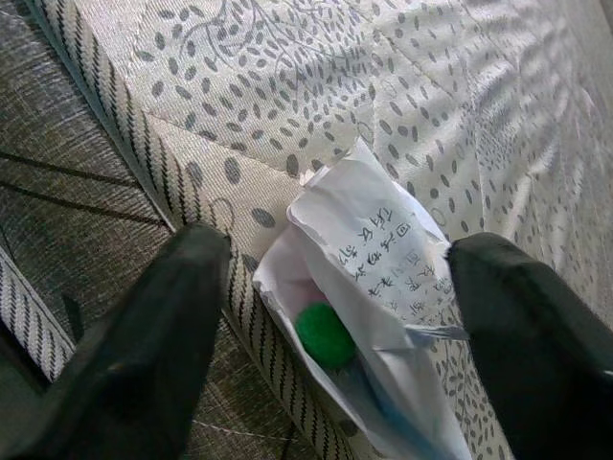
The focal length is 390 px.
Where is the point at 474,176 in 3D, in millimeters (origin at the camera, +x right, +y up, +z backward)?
(89, 27, -207)

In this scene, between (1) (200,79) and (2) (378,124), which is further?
(2) (378,124)

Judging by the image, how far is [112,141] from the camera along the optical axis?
100mm

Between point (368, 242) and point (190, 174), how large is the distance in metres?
0.051

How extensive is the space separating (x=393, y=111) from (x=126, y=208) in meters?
0.116

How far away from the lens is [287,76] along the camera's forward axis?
5.21 inches

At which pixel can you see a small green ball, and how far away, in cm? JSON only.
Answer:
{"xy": [324, 333], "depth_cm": 10.2}

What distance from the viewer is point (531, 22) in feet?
1.272

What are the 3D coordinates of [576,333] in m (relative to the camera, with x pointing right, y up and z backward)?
(0.042, -0.016, -0.060)

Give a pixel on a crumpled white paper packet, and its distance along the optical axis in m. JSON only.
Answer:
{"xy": [369, 287], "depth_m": 0.103}

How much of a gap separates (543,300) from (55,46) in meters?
0.121

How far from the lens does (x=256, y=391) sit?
0.345 ft

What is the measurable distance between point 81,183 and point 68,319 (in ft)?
0.118

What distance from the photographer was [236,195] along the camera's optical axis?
112 millimetres

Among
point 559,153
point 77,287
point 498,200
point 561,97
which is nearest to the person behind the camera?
point 77,287

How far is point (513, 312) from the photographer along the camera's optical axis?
0.238 feet

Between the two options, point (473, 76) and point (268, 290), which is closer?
point (268, 290)

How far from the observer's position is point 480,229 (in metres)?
0.197

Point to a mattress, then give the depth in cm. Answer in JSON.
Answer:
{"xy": [459, 105], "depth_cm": 21.4}

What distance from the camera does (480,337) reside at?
8.6 centimetres
